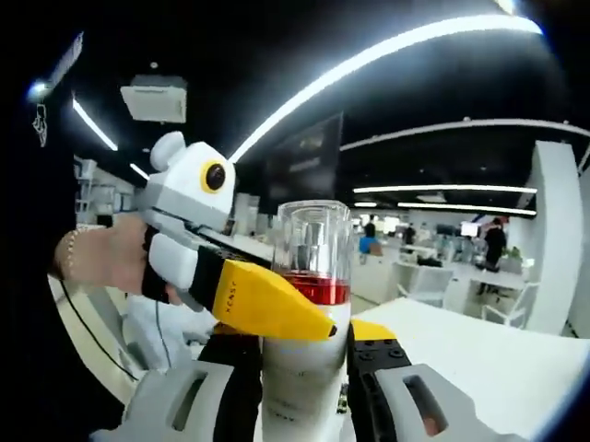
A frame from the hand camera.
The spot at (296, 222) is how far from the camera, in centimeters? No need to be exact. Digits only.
8
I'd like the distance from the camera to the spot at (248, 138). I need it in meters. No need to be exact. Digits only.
3.16
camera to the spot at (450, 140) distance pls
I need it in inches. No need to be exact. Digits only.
95
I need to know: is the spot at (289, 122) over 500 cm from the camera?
no
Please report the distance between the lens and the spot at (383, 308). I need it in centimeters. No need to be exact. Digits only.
93
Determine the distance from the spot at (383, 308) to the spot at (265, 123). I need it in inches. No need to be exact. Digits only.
109
